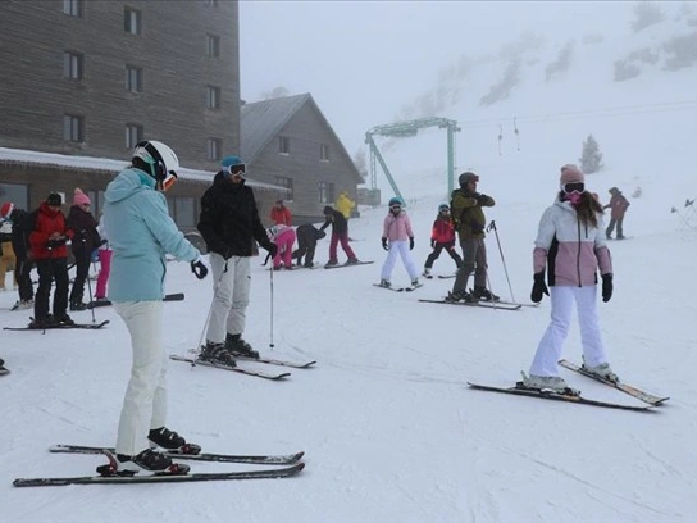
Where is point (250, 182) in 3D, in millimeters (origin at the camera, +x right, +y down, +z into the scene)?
(-4761, -3837, 30921)

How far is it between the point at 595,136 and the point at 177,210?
5364 centimetres

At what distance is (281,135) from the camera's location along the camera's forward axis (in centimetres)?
3529

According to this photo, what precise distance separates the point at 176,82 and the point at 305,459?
93.0ft

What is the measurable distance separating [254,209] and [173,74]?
25.4 meters

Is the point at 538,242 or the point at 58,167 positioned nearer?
the point at 538,242

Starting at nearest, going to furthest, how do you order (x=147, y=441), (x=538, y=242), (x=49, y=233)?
(x=147, y=441), (x=538, y=242), (x=49, y=233)

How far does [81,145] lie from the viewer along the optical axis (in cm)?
2594

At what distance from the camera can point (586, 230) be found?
539 cm

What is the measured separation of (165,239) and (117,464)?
4.58 feet

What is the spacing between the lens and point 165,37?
1151 inches

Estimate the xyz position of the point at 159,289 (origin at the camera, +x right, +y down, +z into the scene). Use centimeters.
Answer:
(-116, 17, 392)

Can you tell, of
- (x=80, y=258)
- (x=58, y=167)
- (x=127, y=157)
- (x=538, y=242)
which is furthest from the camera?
(x=127, y=157)

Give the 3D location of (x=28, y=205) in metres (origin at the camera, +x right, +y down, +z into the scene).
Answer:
(-11.62, -2.03, 23.27)

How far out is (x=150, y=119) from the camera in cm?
2850

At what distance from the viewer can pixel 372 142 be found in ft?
139

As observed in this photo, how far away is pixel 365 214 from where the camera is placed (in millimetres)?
38518

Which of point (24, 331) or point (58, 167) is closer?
point (24, 331)

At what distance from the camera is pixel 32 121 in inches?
960

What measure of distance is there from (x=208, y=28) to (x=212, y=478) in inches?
1213

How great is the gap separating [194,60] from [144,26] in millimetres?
2785

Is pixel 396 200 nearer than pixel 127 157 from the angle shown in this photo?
Yes

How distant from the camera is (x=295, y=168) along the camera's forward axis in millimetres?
36062
